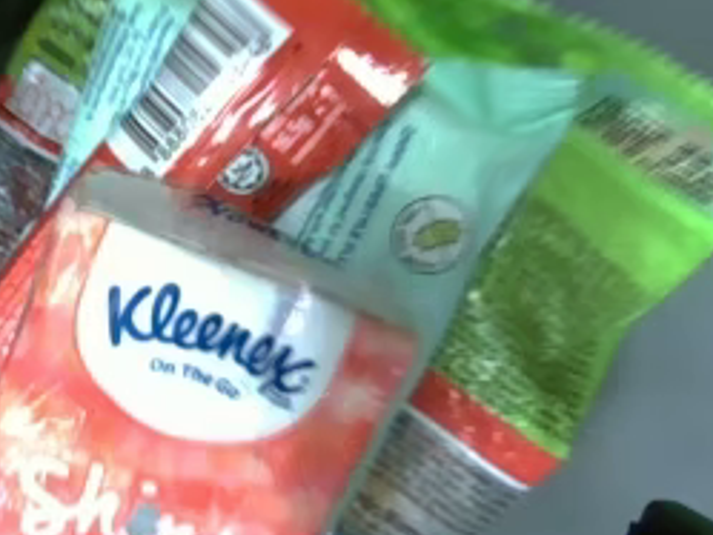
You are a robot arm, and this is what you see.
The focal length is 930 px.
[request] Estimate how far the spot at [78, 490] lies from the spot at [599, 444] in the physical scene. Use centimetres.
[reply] My estimate is 12.4 centimetres.
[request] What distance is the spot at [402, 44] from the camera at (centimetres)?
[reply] The spot at [402, 44] sits about 14.8 centimetres away.
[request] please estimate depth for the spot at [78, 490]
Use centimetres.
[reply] The depth is 12.9 centimetres.
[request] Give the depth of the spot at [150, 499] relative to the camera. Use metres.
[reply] Close to 0.131 metres.
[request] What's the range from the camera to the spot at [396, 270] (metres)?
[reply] Depth: 0.157 metres.
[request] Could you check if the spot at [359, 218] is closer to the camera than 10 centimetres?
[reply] No.
